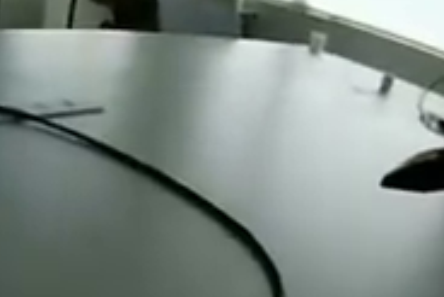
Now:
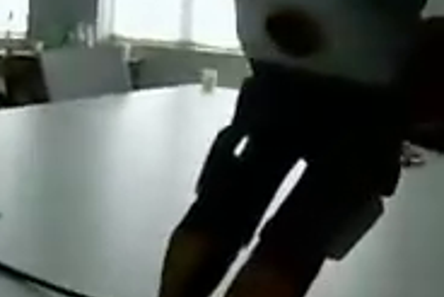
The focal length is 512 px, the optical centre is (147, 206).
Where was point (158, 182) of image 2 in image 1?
[259, 116]
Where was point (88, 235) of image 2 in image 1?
[186, 143]
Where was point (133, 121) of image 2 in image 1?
[240, 62]
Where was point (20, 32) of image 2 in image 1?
out of view
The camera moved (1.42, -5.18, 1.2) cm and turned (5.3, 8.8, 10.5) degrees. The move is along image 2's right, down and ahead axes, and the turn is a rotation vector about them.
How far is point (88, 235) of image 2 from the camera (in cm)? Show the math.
Same point in image 1: (186, 143)
Lens distortion: small
Corrected for the turn = (186, 143) rotated by (-5.3, -8.8, -10.5) degrees = (100, 192)
Disparity in y = 192 - 235 = -43 px
Pixels from centre = 192 - 206 = -14 px
Depth = (focal length * move down - pixels from centre * move ahead) / disparity = (512 * (-5.18) - (-14) * 1.2) / (-43) = (-2652.16 - (-16.8)) / (-43) = -2635.36 / (-43) = 61.3 cm
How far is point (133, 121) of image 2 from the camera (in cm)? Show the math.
Same point in image 1: (240, 62)
Lens distortion: too large to triangulate
Depth ≈ 129.8 cm
